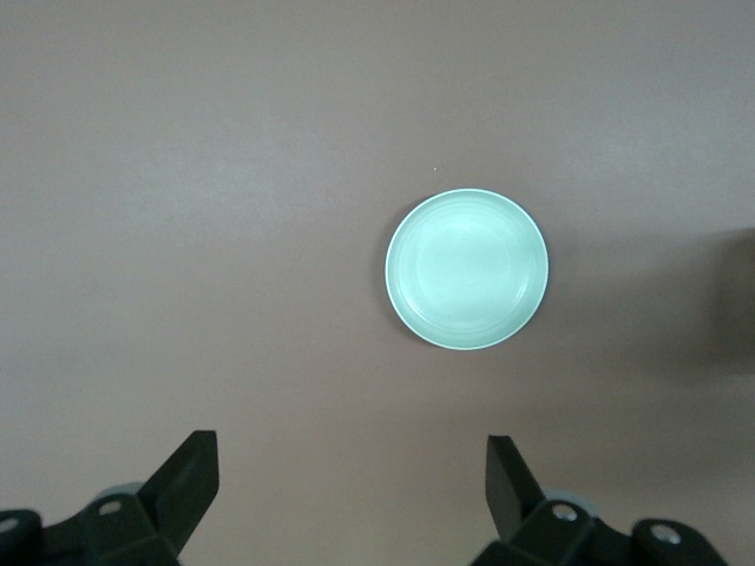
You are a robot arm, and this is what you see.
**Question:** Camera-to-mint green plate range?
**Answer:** Judging by eye, the mint green plate is 539 millimetres from the camera.

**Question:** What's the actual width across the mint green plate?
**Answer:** The real width of the mint green plate is roughly 184 millimetres.

